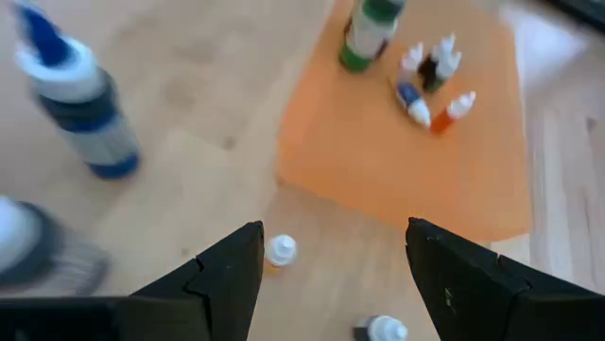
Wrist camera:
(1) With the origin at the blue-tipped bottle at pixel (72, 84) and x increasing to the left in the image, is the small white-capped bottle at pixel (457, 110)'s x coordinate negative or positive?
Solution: negative
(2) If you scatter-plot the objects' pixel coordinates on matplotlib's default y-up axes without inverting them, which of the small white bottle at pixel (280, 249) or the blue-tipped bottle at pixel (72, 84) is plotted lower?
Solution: the blue-tipped bottle
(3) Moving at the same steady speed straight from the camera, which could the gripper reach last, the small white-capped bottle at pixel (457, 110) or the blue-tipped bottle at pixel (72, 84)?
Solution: the small white-capped bottle
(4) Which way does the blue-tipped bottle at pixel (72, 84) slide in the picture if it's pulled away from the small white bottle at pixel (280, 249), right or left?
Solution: left
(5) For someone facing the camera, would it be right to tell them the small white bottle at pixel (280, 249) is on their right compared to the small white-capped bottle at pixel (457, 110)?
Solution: yes
